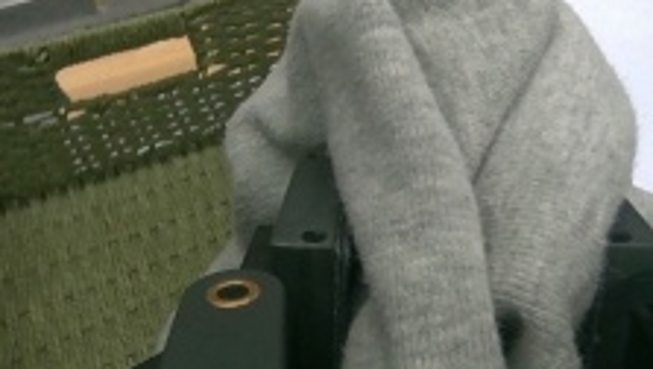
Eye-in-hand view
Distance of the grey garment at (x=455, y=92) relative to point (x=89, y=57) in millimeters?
They're about 342 mm apart.
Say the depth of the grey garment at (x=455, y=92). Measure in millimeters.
I'd say 87 mm.
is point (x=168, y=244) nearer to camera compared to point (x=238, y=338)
nope
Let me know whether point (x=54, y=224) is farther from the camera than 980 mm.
nope
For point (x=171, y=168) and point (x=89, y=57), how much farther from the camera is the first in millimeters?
71 mm farther.
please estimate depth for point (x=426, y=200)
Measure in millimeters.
Point (x=426, y=200) sits about 77 mm away.
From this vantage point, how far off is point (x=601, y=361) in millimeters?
Roughly 78 mm from the viewpoint.
